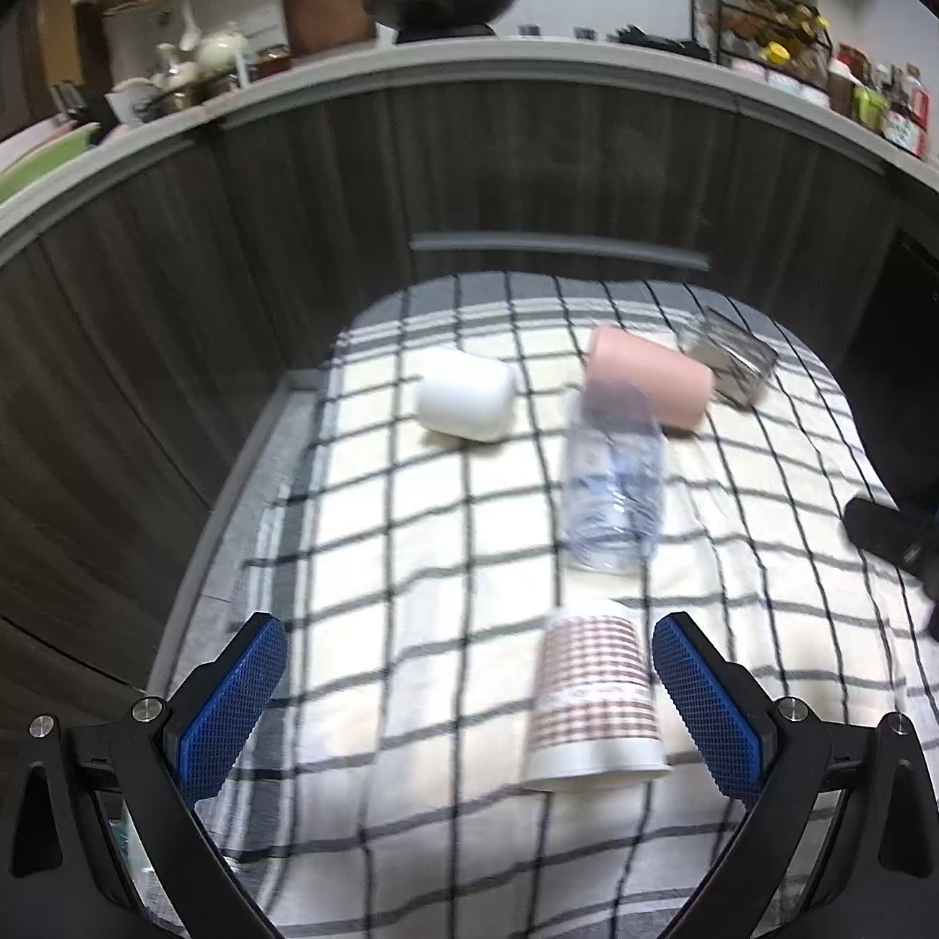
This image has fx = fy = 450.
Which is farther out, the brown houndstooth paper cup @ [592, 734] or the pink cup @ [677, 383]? Looks like the pink cup.
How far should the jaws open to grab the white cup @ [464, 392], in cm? That'd be about 7.2 centimeters.
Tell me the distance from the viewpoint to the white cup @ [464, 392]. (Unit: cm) Close to 31.6 centimeters.
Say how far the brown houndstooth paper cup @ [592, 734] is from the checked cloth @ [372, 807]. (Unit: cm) Roughly 13.5 centimeters.
